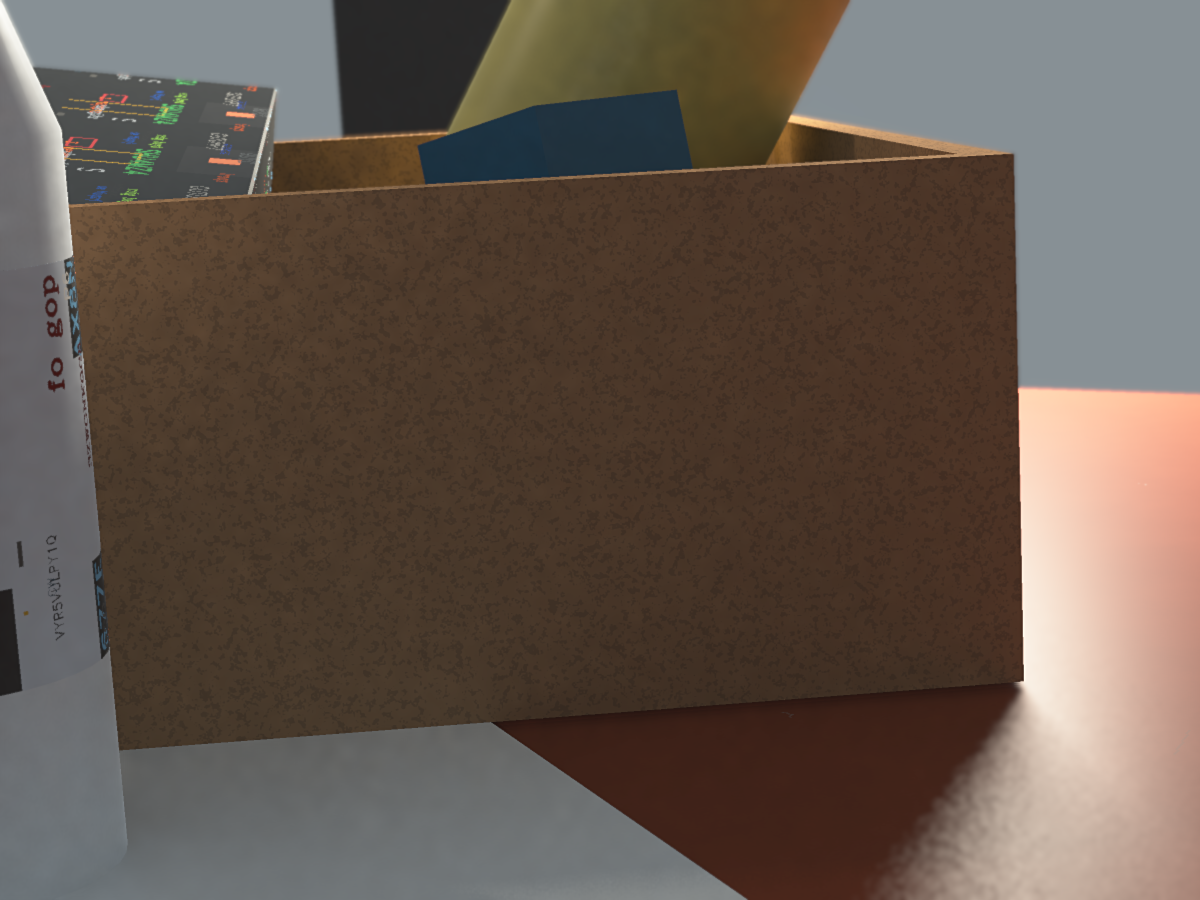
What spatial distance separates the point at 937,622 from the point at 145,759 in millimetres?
179

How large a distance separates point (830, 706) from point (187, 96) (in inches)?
12.14

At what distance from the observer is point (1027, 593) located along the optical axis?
23.76 inches

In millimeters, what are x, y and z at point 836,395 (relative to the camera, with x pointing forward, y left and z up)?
(505, -52, 12)

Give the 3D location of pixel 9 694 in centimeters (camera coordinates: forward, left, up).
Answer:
(40.6, 10.5, -4.4)

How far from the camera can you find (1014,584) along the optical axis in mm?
516

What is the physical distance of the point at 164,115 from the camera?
660 millimetres

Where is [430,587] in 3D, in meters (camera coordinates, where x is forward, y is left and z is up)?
(0.504, 0.038, -0.030)

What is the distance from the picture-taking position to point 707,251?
497mm

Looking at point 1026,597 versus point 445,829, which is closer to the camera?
point 445,829

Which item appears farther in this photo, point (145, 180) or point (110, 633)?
point (145, 180)

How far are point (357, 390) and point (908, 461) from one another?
12.3cm

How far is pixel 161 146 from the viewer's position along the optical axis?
60.7 centimetres

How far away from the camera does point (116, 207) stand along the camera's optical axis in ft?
1.586

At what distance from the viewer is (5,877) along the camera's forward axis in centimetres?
41.0

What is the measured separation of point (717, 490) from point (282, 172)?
0.314m

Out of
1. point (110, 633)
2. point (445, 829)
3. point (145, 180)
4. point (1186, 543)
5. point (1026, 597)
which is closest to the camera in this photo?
point (445, 829)

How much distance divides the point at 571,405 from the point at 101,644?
12.3 cm

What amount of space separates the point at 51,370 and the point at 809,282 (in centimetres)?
17.2

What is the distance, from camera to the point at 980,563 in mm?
515

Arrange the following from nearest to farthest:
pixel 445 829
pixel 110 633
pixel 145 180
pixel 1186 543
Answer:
pixel 445 829 < pixel 110 633 < pixel 145 180 < pixel 1186 543

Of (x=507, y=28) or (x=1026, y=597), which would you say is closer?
(x=1026, y=597)

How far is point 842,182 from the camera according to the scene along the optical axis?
1.630 ft
